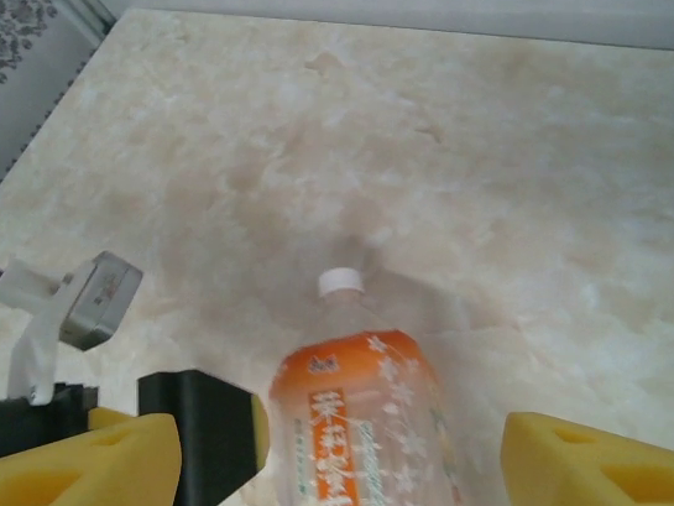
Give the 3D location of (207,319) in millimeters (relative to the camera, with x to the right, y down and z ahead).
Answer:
(-111, 57, 415)

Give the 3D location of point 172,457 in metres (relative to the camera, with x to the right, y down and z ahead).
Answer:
(-0.031, 0.038, 0.091)

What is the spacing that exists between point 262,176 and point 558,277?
272mm

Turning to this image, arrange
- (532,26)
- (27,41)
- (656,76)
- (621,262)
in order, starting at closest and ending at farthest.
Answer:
(621,262)
(656,76)
(532,26)
(27,41)

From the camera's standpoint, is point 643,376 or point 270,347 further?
point 270,347

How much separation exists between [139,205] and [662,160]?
46.5 centimetres

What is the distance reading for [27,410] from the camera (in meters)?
0.206

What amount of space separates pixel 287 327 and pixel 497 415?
168 mm

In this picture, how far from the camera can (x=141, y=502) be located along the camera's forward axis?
0.255ft

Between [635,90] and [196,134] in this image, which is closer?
[635,90]

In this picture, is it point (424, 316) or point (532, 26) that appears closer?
point (424, 316)

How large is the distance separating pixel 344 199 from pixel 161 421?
34.3cm

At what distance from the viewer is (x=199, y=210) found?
0.471 m

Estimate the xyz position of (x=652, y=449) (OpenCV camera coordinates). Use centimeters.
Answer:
(4.8, 3.0, 7.3)

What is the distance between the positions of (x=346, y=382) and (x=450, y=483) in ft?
0.240

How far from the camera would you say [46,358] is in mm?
216

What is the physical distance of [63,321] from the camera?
0.738 feet

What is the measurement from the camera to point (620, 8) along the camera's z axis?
377 mm

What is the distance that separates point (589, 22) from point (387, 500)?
1.302ft

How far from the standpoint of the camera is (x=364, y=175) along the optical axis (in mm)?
422

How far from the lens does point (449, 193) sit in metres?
0.386

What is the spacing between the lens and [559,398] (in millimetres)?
301

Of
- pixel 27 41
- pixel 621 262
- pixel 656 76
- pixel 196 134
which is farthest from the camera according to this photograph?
pixel 27 41
